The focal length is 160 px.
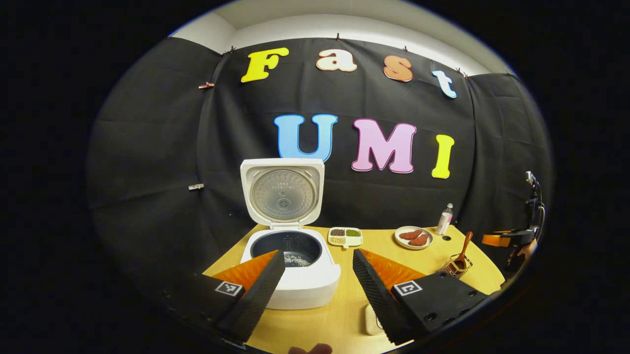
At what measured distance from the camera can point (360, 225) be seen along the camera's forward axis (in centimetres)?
85.4

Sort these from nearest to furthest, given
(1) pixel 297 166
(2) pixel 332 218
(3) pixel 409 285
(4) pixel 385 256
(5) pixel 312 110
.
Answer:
(3) pixel 409 285 → (1) pixel 297 166 → (4) pixel 385 256 → (5) pixel 312 110 → (2) pixel 332 218

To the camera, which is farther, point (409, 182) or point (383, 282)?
point (409, 182)

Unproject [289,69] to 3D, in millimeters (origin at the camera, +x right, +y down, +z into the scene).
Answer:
(-145, -717, 669)

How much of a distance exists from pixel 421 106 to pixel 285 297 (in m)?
1.081

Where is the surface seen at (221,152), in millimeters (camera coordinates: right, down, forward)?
(-567, -195, 818)

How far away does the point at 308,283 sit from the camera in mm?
236

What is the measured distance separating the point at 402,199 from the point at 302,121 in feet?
2.400

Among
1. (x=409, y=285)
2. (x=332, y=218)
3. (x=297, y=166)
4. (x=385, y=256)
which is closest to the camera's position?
(x=409, y=285)

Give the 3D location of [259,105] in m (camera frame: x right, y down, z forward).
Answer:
(-0.307, -0.473, 0.736)

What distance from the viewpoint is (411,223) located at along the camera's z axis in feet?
2.701

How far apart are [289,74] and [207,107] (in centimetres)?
55.9

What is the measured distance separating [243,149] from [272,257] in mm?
825

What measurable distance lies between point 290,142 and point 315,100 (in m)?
0.288

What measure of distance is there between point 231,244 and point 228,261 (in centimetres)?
58.3

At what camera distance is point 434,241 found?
572 millimetres

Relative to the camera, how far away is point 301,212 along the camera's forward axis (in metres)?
0.491

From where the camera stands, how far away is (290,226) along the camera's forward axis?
1.663ft

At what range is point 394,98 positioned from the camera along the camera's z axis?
661 millimetres

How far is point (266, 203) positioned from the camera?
46.7 centimetres

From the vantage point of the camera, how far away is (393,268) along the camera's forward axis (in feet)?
0.310

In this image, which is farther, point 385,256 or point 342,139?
point 342,139

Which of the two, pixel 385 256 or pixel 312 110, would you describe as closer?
pixel 385 256
